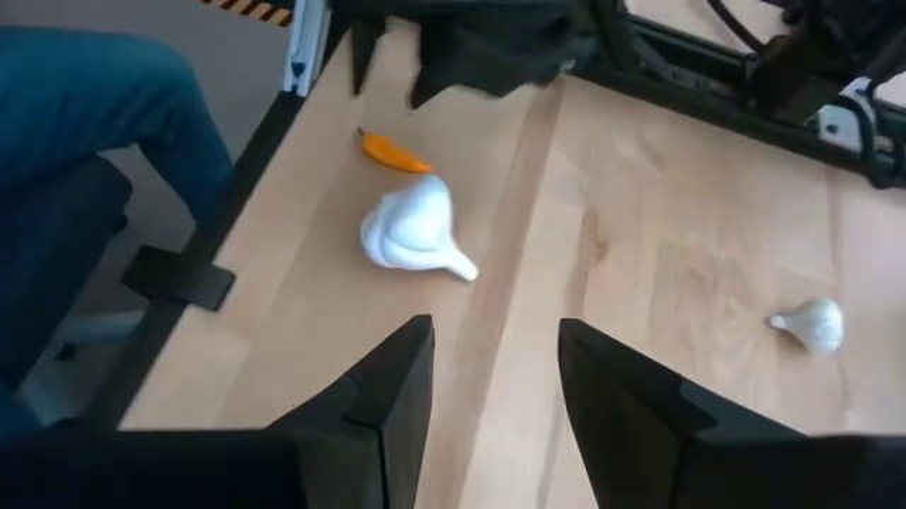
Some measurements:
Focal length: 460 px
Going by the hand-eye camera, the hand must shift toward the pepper up.
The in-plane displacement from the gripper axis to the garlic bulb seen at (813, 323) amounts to 22.3 cm to the right and 9.0 cm down.
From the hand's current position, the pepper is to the left.
